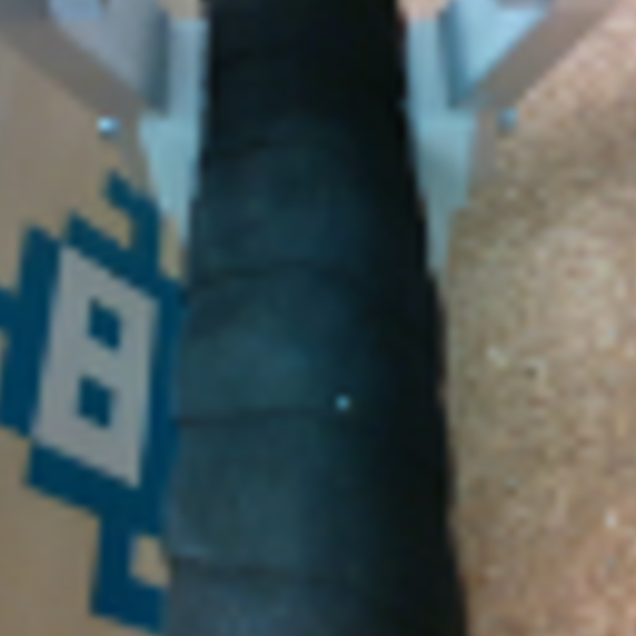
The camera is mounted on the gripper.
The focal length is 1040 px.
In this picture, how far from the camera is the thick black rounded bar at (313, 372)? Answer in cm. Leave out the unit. 11.7
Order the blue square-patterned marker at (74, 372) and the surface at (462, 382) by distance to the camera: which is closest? blue square-patterned marker at (74, 372)
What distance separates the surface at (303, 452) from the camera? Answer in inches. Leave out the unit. 4.5
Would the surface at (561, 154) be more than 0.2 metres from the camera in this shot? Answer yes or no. Yes.
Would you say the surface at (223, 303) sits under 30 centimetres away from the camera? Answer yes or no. Yes.
